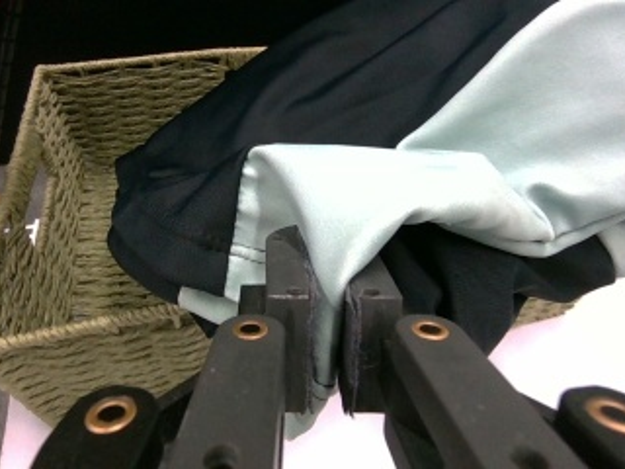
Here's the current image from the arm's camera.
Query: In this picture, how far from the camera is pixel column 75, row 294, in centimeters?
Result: The camera is 30.6 cm from pixel column 75, row 294.
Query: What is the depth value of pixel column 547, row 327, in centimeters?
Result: About 34.2 cm.
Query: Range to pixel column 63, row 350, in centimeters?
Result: Depth: 17.8 cm.
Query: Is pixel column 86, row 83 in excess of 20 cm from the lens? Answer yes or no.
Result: Yes
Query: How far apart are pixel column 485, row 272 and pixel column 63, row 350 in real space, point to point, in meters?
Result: Just about 0.172 m.
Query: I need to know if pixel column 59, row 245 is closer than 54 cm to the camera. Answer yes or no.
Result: Yes
